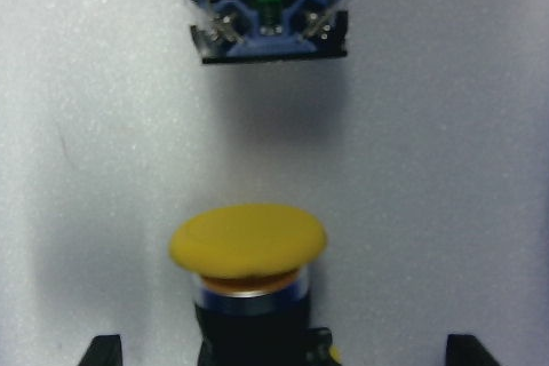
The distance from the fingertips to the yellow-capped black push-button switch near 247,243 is 4.9 cm.
